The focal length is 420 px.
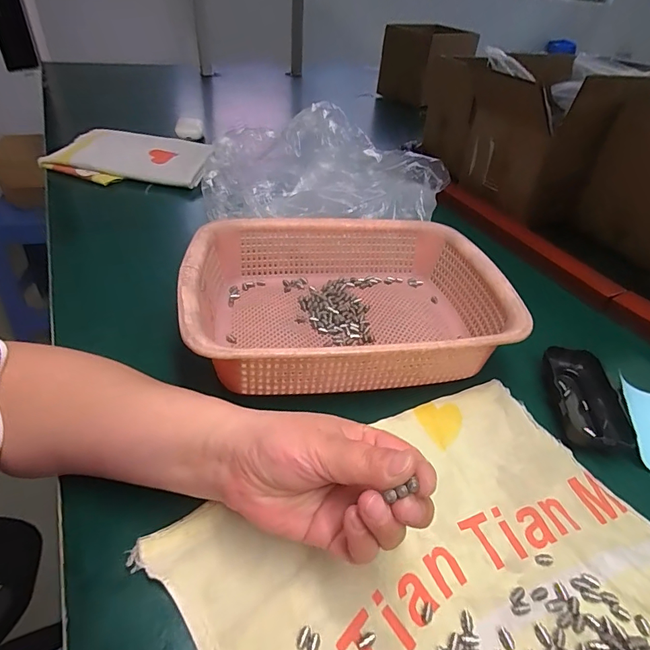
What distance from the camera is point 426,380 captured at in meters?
0.365

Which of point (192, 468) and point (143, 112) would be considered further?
point (143, 112)

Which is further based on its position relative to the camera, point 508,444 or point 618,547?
point 508,444

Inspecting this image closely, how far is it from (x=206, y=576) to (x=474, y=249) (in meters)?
0.371

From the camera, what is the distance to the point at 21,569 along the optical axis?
0.420m

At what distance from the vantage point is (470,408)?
36.4 cm

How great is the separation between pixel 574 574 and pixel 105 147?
2.767 ft

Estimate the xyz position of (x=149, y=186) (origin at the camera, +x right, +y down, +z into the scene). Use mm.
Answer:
(-281, -224, 674)

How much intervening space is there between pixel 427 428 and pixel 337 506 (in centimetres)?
13.2

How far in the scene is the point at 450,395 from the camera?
1.215 ft

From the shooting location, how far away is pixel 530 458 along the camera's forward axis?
1.100 ft

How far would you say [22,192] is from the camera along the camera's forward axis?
4.146 feet

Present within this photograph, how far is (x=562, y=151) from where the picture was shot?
586 mm

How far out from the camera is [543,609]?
0.257 m

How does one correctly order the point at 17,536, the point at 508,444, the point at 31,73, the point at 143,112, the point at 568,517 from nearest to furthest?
the point at 568,517 < the point at 508,444 < the point at 17,536 < the point at 143,112 < the point at 31,73

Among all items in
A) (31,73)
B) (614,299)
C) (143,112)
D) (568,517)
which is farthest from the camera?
(31,73)

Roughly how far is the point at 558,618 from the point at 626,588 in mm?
52

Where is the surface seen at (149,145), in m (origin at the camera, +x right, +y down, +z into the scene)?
(-0.309, -0.318, 0.737)

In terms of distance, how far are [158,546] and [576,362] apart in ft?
1.276

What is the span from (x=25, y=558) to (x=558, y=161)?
0.803 meters

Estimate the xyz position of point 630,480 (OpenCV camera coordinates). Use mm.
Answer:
(280, 142, 379)

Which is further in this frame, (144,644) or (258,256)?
(258,256)

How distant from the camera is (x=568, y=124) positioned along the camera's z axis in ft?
1.811
